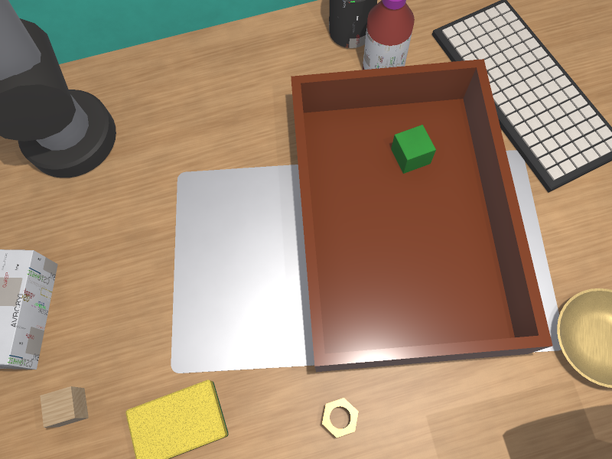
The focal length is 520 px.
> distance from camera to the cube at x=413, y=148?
0.686 m
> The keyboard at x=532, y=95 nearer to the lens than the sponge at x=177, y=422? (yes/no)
no
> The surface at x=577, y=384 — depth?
0.620 m
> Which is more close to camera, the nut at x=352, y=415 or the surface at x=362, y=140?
the nut at x=352, y=415
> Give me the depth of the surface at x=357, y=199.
0.709 m
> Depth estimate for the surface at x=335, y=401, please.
0.604 m
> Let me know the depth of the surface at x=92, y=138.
0.721 m
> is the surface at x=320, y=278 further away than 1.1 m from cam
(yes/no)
no
